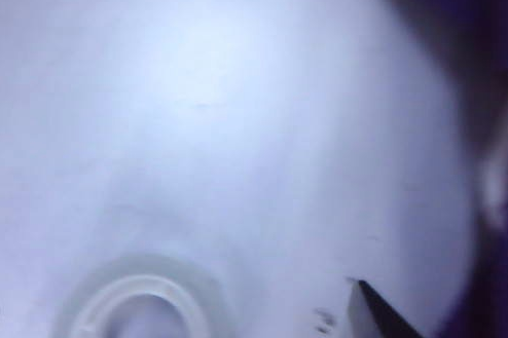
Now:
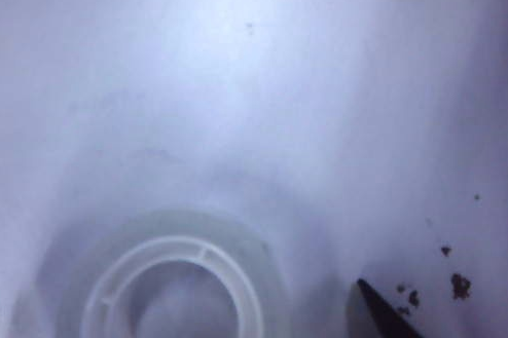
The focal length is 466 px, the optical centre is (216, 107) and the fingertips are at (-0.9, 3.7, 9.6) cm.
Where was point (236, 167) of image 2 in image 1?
[192, 221]
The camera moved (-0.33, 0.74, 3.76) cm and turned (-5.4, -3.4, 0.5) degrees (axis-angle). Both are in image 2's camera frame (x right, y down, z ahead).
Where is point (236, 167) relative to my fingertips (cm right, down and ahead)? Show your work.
Match in image 1: (192, 221)
Lens distortion: small
Corrected for the turn = (192, 221) rotated by (5.4, 3.4, -0.5) degrees = (221, 175)
Parallax in x = 221 - 236 = -15 px
Pixels from centre = 221 - 216 = 5 px
Depth = (focal length * move right - pixels from centre * move ahead) / parallax = (466 * (-0.33) - 5 * 3.76) / (-15) = (-153.78 - 18.8) / (-15) = -172.58 / (-15) = 11.5 cm
Right of the camera = (x - centre x) * depth / focal length = (236 - 216) * 11.5 / 466 = 0.5 cm
Down from the camera = (y - centre y) * depth / focal length = (167 - 107) * 11.5 / 466 = 1.5 cm
From the fingertips = (right, down, depth) - fingertips = (0.5, 1.5, 11.5) - (-0.9, 3.7, 9.6) = (1.4, -2.2, 1.9) cm
If I closed now, would that point be between the fingertips? no
